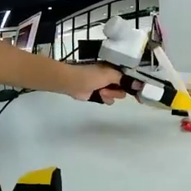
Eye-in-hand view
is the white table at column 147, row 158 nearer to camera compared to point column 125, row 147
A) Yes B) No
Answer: A)
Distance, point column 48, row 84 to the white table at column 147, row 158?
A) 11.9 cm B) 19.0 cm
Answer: B)
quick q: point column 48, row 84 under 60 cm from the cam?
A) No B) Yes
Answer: B)
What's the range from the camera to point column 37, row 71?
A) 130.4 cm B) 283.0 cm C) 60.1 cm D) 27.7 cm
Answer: D)
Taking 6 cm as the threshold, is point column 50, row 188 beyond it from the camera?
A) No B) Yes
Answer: B)
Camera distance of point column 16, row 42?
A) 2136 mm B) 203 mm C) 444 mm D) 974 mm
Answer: D)
